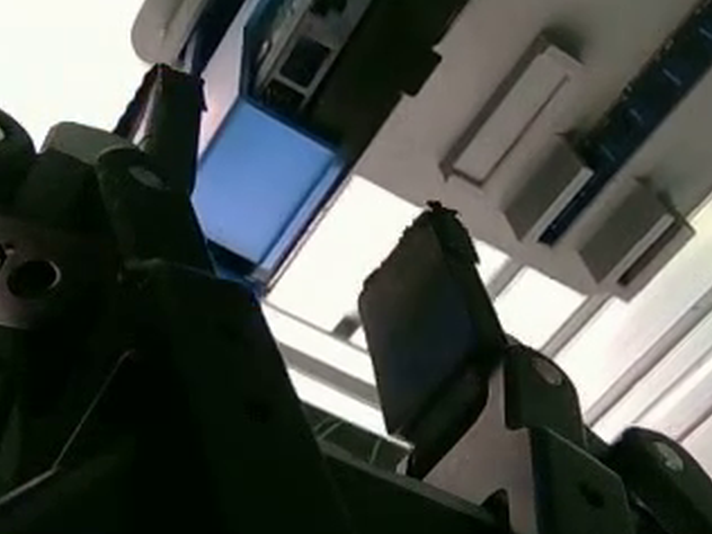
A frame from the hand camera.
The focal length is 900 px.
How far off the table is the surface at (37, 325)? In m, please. 0.214m
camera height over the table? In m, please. 0.298m
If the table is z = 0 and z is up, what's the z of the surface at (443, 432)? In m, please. 0.206m
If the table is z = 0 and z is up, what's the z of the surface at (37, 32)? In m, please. 0.000m
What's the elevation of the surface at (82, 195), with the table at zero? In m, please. 0.201m
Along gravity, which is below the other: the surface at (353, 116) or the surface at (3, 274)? The surface at (353, 116)
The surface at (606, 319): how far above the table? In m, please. 0.000m
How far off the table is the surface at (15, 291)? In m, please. 0.213m
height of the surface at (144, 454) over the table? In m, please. 0.239m
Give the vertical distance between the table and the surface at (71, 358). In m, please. 0.215m
